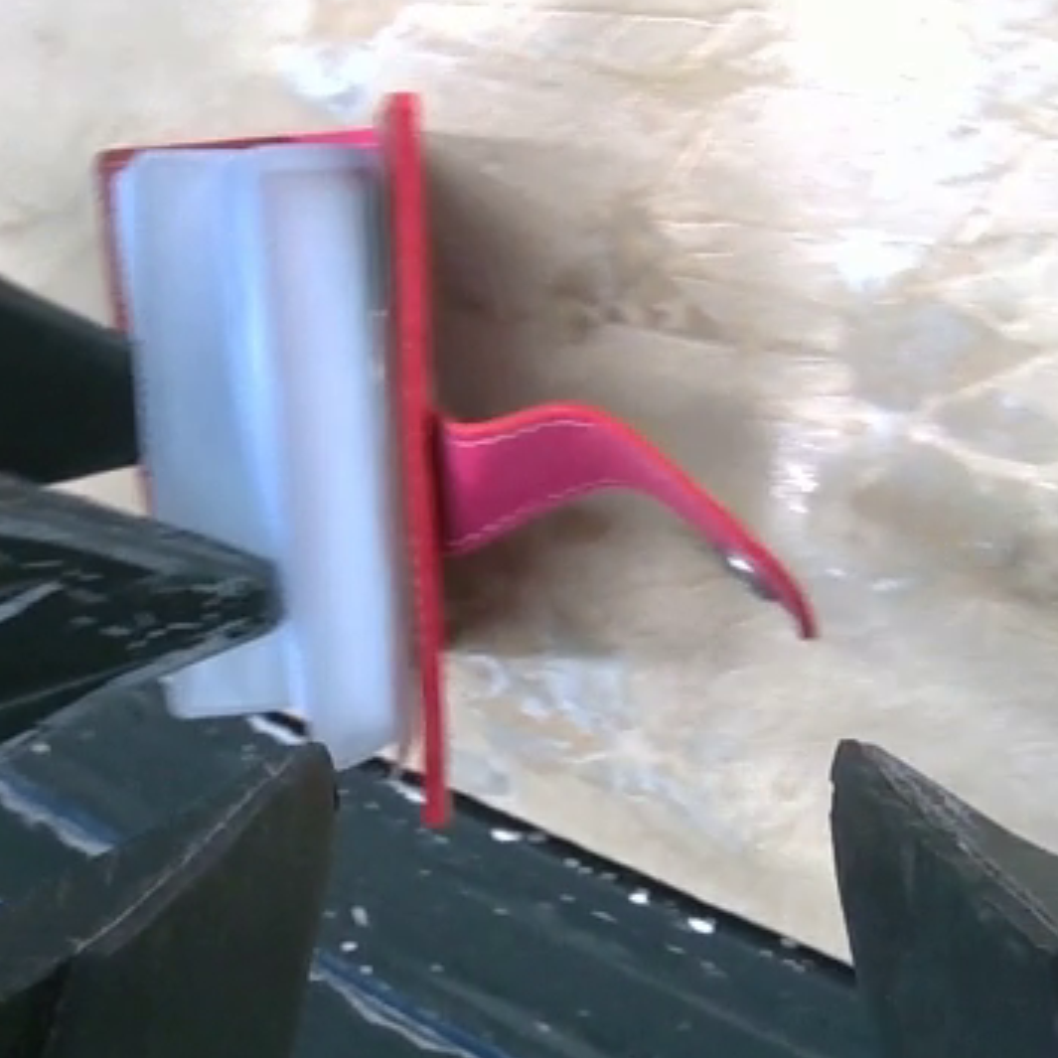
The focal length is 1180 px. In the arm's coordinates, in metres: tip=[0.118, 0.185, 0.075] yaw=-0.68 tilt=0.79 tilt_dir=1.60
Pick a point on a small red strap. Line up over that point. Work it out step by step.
Small red strap: at (520, 466)
Spot straight below the gripper: (793, 639)
Gap right in the image ≈ -0.020 m
Gap up in the image ≈ 0.035 m
Image right, in the arm's axes = (cos(yaw), sin(yaw)) = (cos(-0.68), sin(-0.68)) = (0.778, -0.629)
Image up, in the arm's axes = (-sin(yaw), cos(yaw)) = (0.629, 0.778)
Move = gap right × image right + gap up × image up = -0.020 × (0.778, -0.629) + 0.035 × (0.629, 0.778) = (0.006, 0.040) m
Goal = tip + move = (0.118, 0.185) + (0.006, 0.040) = (0.124, 0.225) m
Length of the move = √(0.006² + 0.040²) = 0.040 m
Lined up already (within 0.02 m)? 0.040 ≥ 0.02, so no
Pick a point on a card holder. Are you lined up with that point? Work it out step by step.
Card holder: at (269, 257)
Spot straight below the gripper: (793, 639)
Gap right in the image ≈ -0.060 m
Gap up in the image ≈ 0.062 m
Image right, in the arm's axes = (cos(yaw), sin(yaw)) = (cos(-0.68), sin(-0.68)) = (0.778, -0.629)
Image up, in the arm's axes = (-sin(yaw), cos(yaw)) = (0.629, 0.778)
Move = gap right × image right + gap up × image up = -0.060 × (0.778, -0.629) + 0.062 × (0.629, 0.778) = (-0.008, 0.086) m
Goal = tip + move = (0.118, 0.185) + (-0.008, 0.086) = (0.110, 0.271) m
Length of the move = √((-0.008)² + 0.086²) = 0.086 m
Lined up (within 0.02 m)? 0.086 ≥ 0.02, so no
